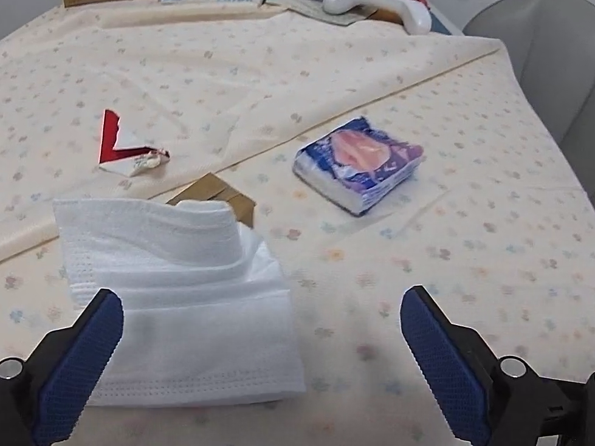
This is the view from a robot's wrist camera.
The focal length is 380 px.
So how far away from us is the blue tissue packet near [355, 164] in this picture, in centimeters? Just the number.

21.4

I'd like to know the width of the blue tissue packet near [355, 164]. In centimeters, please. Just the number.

5.3

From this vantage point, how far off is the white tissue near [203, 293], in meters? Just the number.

0.151

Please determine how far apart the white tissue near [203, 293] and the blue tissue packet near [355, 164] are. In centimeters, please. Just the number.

11.7

